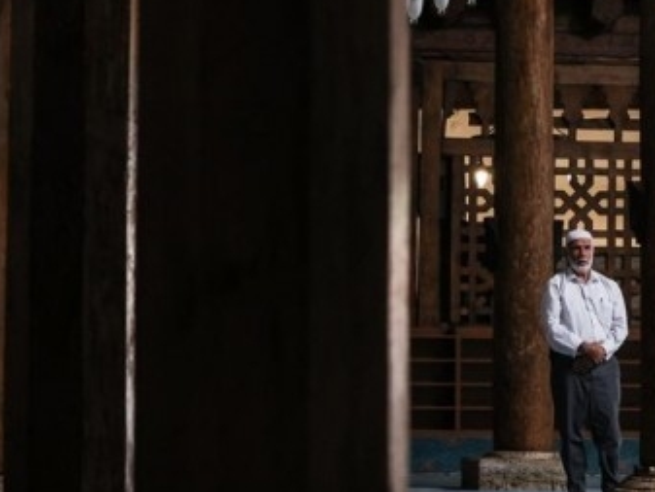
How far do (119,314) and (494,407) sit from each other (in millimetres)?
9627

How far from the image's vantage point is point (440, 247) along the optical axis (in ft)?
69.4

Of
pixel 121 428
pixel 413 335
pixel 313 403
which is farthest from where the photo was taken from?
pixel 413 335

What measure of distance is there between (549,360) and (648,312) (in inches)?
126

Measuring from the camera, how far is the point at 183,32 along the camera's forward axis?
160 inches

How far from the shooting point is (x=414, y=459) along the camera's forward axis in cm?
2041

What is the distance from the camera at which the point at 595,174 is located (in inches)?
839

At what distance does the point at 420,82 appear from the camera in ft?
69.0

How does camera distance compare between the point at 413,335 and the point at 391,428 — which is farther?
the point at 413,335

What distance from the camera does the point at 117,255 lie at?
6735mm

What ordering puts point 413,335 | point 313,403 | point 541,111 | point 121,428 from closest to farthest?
point 313,403, point 121,428, point 541,111, point 413,335

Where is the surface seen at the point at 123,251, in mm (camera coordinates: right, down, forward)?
(-503, 14, 6738)

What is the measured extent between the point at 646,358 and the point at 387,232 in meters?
9.08

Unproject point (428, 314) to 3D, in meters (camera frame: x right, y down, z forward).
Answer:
(0.79, 0.53, 21.23)

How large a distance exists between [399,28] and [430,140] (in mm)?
16892

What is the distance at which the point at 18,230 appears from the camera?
22.5 ft

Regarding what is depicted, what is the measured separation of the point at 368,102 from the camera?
4005mm

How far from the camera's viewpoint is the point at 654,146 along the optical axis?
506 inches

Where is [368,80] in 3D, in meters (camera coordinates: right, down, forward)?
(0.06, -0.24, 4.01)

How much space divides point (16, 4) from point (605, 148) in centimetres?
1455

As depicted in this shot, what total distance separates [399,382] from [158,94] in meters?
0.56

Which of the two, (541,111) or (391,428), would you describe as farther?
(541,111)

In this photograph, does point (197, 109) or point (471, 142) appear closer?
point (197, 109)
